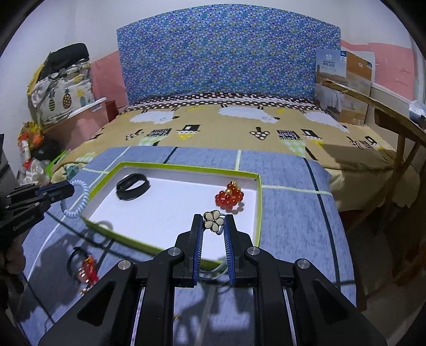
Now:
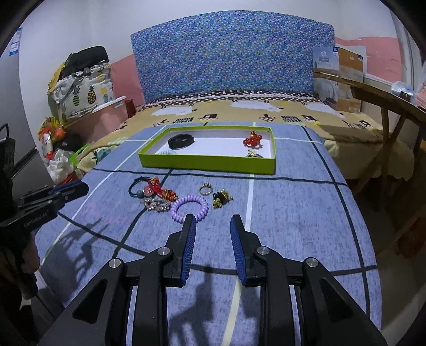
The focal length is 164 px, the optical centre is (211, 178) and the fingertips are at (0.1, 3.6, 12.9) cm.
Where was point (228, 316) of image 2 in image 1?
out of view
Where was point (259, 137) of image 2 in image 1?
[239, 194]
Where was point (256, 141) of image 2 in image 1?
[234, 201]
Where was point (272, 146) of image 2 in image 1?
[258, 206]
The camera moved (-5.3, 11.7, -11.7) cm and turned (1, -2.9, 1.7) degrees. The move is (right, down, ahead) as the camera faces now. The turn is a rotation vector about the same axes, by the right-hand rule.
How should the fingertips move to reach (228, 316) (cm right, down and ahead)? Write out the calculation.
Match in image 1: out of view, so can't triangulate
Estimated depth ≈ 11.1 cm
Right of the camera ≈ 1.5 cm
Down from the camera ≈ 12.6 cm
From the fingertips = (right, down, depth) - fingertips = (1.5, 12.6, 11.1) - (0.1, 3.6, 12.9) = (1.4, 9.0, -1.8) cm
Would closing now pinch that exact spot? no
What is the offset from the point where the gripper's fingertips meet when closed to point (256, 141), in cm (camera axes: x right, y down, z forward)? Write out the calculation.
Match in image 1: (234, 201)
Lens distortion: small
With the camera's turn undone = (234, 201) rotated by (-1, 2.9, -1.7) degrees = (243, 203)
Shift in y = 203 - 141 = 62 px
Pixels from centre = 203 - 178 = 25 px
Depth = (focal length · move down - pixels from centre · move ahead) / shift = (164 · 11.7 - 25 · (-11.7)) / 62 = (1918.8 - (-292.5)) / 62 = 2211.3 / 62 = 35.7 cm
Right of the camera ≈ 10.1 cm
Down from the camera ≈ -8.3 cm
From the fingertips = (right, down, depth) - fingertips = (10.1, -8.3, 35.7) - (0.1, 3.6, 12.9) = (10.0, -11.9, 22.8) cm
Would closing now pinch that exact spot? no
